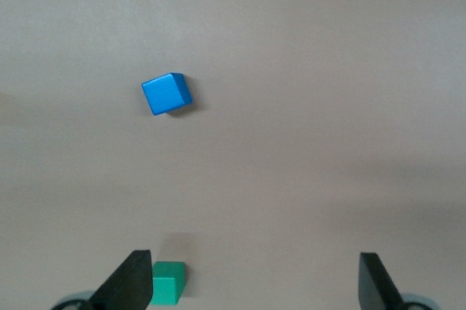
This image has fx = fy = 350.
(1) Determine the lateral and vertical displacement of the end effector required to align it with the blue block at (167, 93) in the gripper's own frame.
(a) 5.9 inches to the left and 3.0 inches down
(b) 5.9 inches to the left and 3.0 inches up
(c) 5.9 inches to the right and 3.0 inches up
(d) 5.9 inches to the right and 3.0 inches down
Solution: b
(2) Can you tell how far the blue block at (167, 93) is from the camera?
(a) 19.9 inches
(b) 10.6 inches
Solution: a
